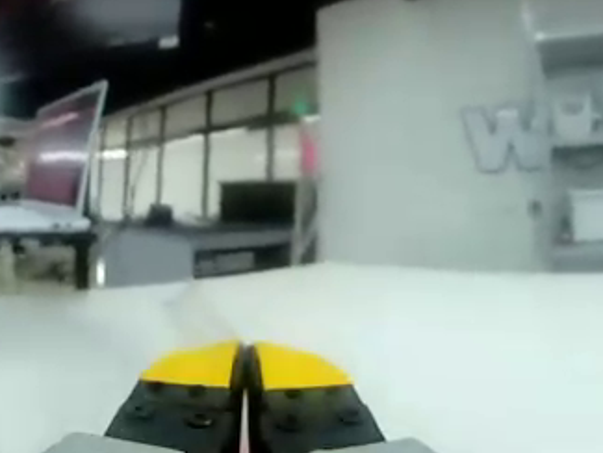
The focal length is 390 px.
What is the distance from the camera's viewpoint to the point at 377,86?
10.005 feet

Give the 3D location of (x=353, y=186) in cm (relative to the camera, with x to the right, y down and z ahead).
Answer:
(42.8, -31.7, 319.8)

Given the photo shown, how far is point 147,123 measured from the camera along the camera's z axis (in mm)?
4868

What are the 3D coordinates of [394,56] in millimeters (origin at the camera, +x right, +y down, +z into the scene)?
(804, -1350, 2962)

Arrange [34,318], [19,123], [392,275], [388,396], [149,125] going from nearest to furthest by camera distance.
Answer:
[388,396] → [34,318] → [392,275] → [19,123] → [149,125]

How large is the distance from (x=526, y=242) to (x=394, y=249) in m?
1.04

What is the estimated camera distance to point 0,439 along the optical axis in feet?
0.62

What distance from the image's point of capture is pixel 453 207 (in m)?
2.83

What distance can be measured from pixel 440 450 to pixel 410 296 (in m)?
0.54

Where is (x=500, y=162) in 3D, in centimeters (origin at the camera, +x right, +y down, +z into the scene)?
(148.5, -40.7, 263.2)

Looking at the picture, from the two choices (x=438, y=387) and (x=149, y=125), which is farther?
(x=149, y=125)

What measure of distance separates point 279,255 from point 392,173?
3.567 ft

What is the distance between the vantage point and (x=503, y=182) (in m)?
2.62

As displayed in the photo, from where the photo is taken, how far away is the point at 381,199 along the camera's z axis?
122.04 inches

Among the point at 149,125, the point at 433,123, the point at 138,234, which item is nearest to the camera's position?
the point at 138,234

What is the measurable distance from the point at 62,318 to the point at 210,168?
4.13 metres

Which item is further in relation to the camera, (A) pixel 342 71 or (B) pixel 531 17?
(A) pixel 342 71

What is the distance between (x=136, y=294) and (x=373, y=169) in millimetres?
2662

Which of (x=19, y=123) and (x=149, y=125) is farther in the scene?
(x=149, y=125)

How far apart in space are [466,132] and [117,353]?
9.463 feet

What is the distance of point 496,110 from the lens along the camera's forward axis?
2.62 metres

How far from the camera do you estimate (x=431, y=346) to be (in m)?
0.49

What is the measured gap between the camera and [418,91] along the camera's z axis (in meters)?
2.90
